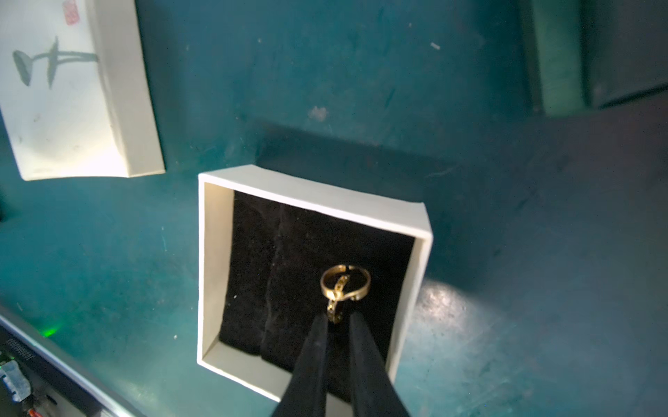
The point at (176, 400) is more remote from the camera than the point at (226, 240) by 0.072 m.
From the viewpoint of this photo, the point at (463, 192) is 0.095 m away.
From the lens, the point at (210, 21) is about 0.111 m away.
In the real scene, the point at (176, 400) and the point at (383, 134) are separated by 0.224 m, point to point.
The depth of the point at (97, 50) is 0.107 m.
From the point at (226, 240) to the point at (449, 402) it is 0.128 m.
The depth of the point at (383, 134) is 0.099 m.
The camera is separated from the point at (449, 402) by 0.114 m.
